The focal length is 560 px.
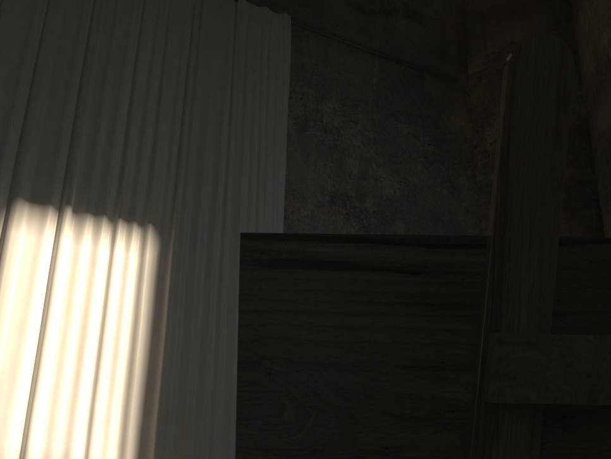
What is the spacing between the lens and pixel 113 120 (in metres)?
7.79

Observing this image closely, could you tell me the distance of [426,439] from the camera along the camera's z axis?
38cm

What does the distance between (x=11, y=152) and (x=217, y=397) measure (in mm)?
4005

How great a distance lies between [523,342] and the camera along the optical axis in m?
0.37

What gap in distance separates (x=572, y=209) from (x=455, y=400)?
1046 centimetres

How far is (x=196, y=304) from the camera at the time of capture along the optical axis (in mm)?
7304

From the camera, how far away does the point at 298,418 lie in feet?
1.28

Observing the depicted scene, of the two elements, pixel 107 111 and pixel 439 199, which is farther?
pixel 439 199

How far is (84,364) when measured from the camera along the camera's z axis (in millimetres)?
6426

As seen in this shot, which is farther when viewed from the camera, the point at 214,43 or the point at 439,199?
the point at 439,199

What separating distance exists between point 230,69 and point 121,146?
2254 millimetres

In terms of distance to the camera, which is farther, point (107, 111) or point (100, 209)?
point (107, 111)

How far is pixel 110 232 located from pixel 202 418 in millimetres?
2681

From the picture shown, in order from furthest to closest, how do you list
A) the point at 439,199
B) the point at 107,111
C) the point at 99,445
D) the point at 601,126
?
the point at 439,199
the point at 601,126
the point at 107,111
the point at 99,445

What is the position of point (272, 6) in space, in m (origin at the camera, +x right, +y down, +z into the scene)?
(-0.56, -3.76, 10.06)

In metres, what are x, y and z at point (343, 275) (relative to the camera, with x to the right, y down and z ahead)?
(0.03, 0.03, 0.41)

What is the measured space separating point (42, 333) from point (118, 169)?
243 centimetres

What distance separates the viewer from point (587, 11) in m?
9.40

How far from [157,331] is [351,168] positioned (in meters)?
4.34

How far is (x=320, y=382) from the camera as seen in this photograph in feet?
1.29

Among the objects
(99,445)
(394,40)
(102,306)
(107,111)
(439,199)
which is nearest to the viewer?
(99,445)

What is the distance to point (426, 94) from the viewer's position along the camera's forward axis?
10974 millimetres

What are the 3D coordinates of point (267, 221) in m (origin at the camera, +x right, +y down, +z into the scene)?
(-0.55, -0.11, 8.26)
